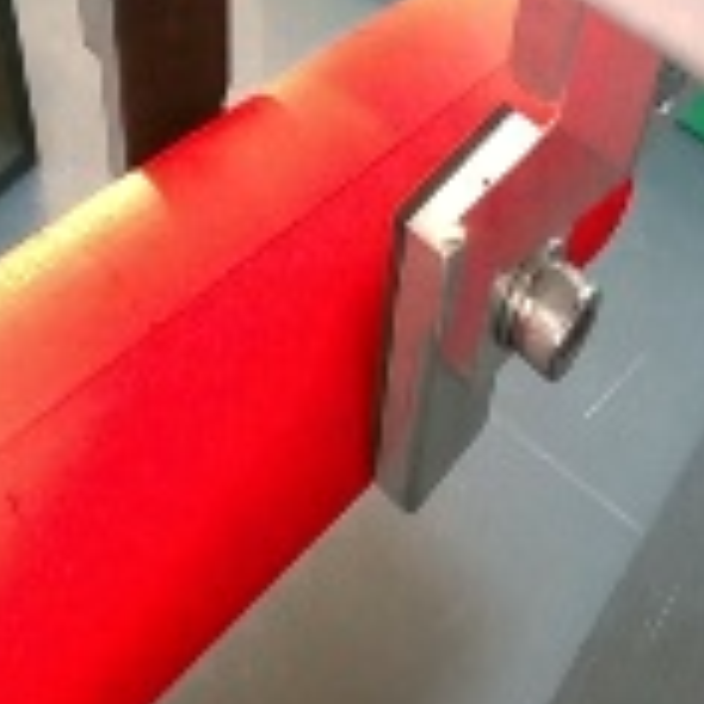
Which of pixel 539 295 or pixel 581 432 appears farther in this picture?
pixel 581 432

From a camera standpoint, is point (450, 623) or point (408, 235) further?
point (450, 623)

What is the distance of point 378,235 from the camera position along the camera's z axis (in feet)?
0.47

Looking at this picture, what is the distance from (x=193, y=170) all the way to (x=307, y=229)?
0.02 metres

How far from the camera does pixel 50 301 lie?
0.391 ft

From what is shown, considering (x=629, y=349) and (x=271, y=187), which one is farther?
(x=629, y=349)

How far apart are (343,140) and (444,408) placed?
35 mm

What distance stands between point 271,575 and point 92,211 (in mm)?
49

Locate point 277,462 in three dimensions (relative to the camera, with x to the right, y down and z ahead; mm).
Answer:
(-11, 12, 131)

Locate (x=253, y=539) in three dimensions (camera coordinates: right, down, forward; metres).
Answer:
(-0.014, 0.020, 0.131)

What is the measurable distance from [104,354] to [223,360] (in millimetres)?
16

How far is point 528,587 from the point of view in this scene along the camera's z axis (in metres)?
0.24

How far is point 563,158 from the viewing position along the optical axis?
0.13m

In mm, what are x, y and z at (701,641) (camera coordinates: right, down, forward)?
(71, 45, 195)

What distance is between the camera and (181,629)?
4.89 inches

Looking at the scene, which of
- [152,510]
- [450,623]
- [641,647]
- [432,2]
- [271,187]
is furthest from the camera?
[450,623]

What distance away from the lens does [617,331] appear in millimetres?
288

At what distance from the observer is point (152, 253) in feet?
0.41

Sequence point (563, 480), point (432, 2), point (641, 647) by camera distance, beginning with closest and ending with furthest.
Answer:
1. point (432, 2)
2. point (641, 647)
3. point (563, 480)

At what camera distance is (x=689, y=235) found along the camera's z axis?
313 mm

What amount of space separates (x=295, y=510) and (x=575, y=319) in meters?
0.04

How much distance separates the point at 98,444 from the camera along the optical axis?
0.11m
